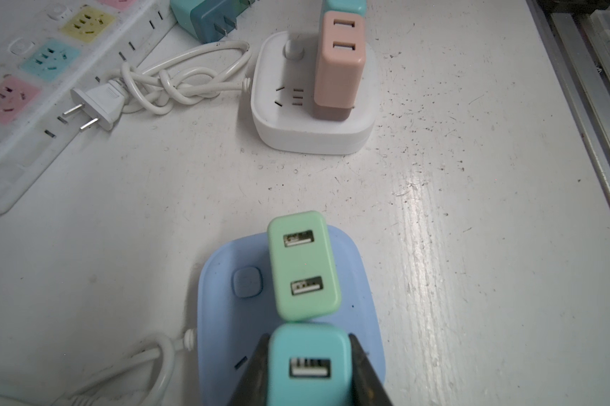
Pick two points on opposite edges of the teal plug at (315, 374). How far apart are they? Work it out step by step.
Physical span ~ 2.5 cm
Edges: (268, 374), (352, 374)
Span in the image = 352 - 268 = 84 px
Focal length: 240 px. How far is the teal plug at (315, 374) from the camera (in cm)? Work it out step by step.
Distance = focal length * physical span / span in the image = 240 * 2.5 / 84 = 7.1 cm
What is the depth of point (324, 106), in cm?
16.0
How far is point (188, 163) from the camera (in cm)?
19.5
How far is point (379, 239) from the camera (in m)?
0.178
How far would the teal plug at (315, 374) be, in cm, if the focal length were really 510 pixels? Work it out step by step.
Distance = focal length * physical span / span in the image = 510 * 2.5 / 84 = 15.2 cm
